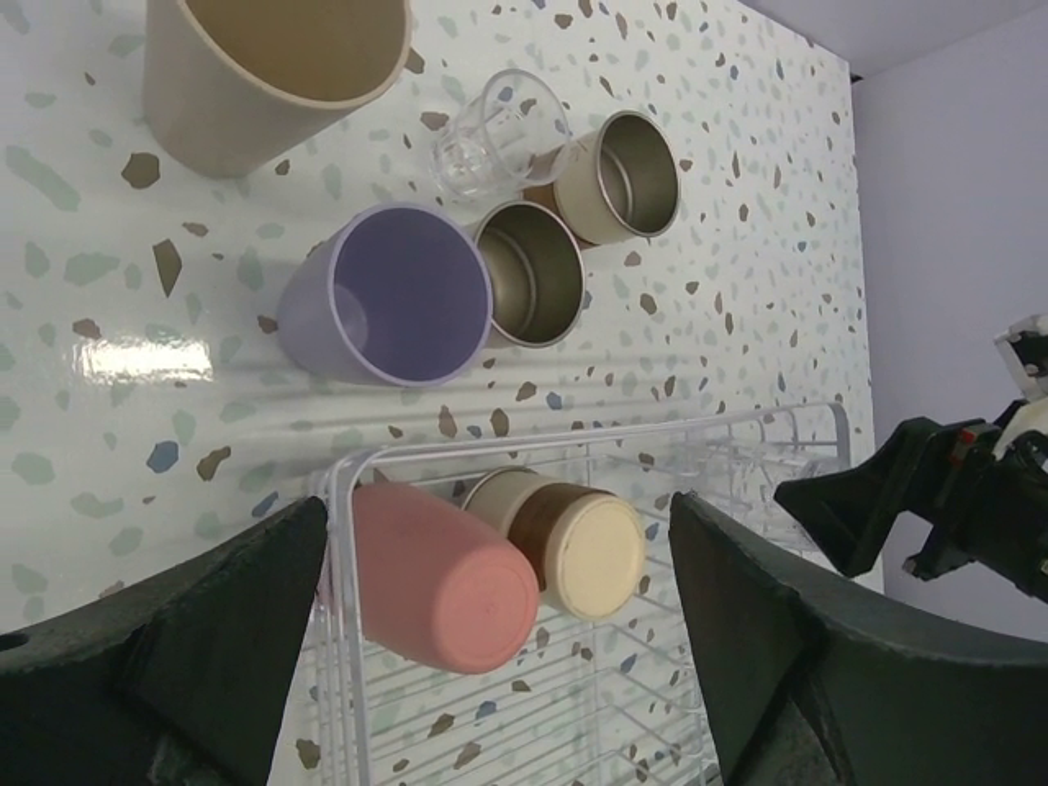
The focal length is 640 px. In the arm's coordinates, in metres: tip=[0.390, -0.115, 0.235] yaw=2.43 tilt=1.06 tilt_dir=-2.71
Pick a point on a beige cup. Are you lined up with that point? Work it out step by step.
Beige cup: at (249, 77)
Where the gripper would land if lowered straight down: (249, 469)
Offset right in the image ≈ -0.038 m
Offset up in the image ≈ 0.133 m
Image right, in the arm's axes = (cos(yaw), sin(yaw)) = (cos(2.43), sin(2.43)) = (-0.757, 0.653)
Image up, in the arm's axes = (-sin(yaw), cos(yaw)) = (-0.653, -0.757)
Move = offset right × image right + offset up × image up = -0.038 × (-0.757, 0.653) + 0.133 × (-0.653, -0.757) = (-0.058, -0.125) m
Goal = tip + move = (0.390, -0.115) + (-0.058, -0.125) = (0.332, -0.240) m
Length of the move = √((-0.058)² + (-0.125)²) = 0.138 m
Lined up (within 0.02 m)? 0.138 ≥ 0.02, so no
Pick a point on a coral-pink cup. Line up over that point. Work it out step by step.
Coral-pink cup: at (449, 593)
Where the gripper would land if lowered straight down: (249, 469)
Offset right in the image ≈ 0.041 m
Offset up in the image ≈ -0.043 m
Image right, in the arm's axes = (cos(yaw), sin(yaw)) = (cos(2.43), sin(2.43)) = (-0.757, 0.653)
Image up, in the arm's axes = (-sin(yaw), cos(yaw)) = (-0.653, -0.757)
Move = offset right × image right + offset up × image up = 0.041 × (-0.757, 0.653) + (-0.043) × (-0.653, -0.757) = (-0.003, 0.059) m
Goal = tip + move = (0.390, -0.115) + (-0.003, 0.059) = (0.387, -0.056) m
Length of the move = √((-0.003)² + 0.059²) = 0.059 m
Already lined up (within 0.02 m)? 0.059 ≥ 0.02, so no
